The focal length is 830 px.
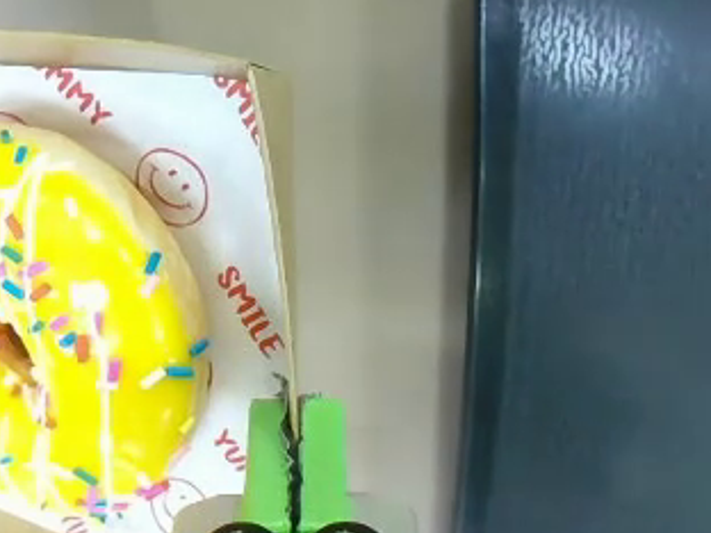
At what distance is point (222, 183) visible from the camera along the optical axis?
0.466 feet

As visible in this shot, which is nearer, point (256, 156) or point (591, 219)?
point (256, 156)

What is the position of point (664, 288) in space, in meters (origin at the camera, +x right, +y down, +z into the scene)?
(0.123, 0.009, 0.313)

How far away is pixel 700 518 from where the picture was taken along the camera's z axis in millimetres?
362

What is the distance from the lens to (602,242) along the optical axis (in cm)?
30.6

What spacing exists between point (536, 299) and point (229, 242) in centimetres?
19.4

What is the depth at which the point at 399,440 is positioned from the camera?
34.6 centimetres

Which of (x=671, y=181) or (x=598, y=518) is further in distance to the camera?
(x=598, y=518)

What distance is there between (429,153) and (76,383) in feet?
0.593

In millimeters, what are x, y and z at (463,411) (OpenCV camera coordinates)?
(44, 58, 329)

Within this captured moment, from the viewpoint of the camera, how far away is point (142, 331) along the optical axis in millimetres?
141

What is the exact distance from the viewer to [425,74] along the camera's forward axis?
28.4cm

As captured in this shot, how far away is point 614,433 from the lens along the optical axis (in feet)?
1.118

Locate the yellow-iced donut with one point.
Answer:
(30,324)

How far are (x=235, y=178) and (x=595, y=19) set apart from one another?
0.604 ft

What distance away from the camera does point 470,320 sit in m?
0.311

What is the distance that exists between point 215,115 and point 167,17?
156 millimetres

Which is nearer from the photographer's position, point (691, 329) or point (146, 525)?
point (146, 525)
